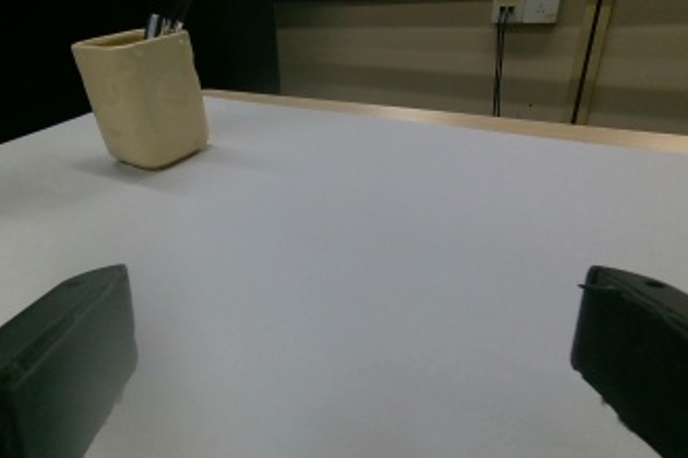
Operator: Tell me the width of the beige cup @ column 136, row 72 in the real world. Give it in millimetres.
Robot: 93 mm
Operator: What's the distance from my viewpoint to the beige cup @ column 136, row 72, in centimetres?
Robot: 36.8 cm
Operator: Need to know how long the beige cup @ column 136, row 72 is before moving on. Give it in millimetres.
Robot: 133 mm
